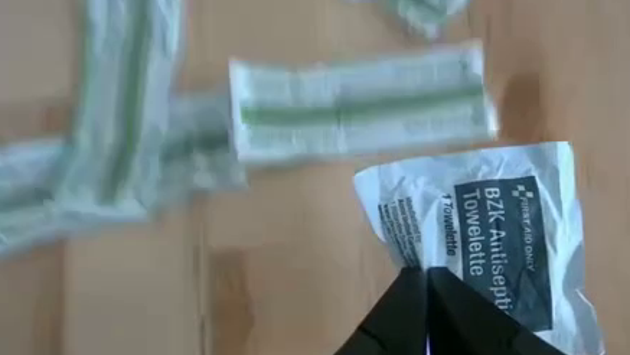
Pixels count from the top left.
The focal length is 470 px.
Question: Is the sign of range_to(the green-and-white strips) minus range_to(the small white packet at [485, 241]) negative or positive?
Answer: Positive

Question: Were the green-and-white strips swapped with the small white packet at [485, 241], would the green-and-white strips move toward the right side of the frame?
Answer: Yes

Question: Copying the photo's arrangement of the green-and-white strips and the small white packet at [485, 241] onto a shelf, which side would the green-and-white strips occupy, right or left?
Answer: Left

